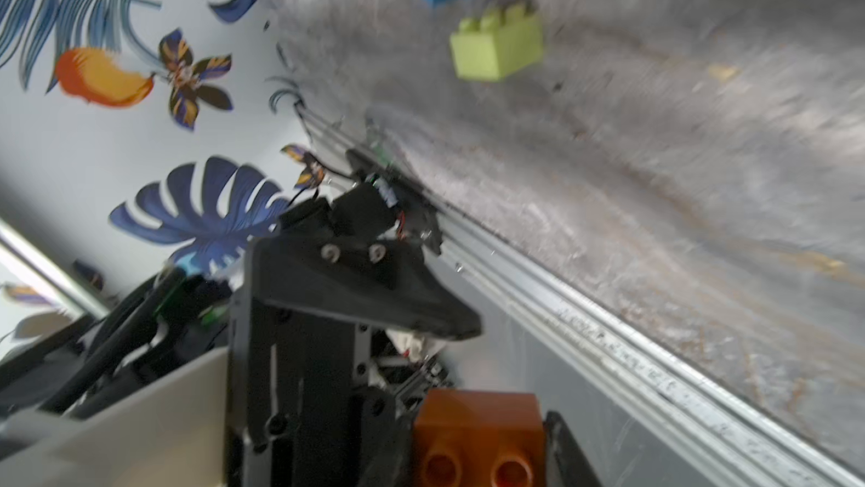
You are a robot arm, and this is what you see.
> I'm wondering how far the orange brick near (478, 432) is from the square lime green brick near (496, 44).
That's roughly 14.9 centimeters.
> longest dimension the square lime green brick near (496, 44)
My estimate is 4.6 centimeters.
> From this vantage point, how far off is the square lime green brick near (496, 44)?
I'd estimate 16.9 centimeters.
> How far from the camera would you say the orange brick near (478, 432) is?
It's roughly 8.1 centimeters from the lens.
